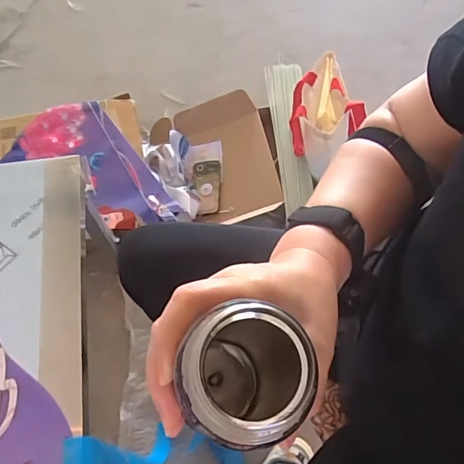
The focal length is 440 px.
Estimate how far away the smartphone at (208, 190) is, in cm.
121.7
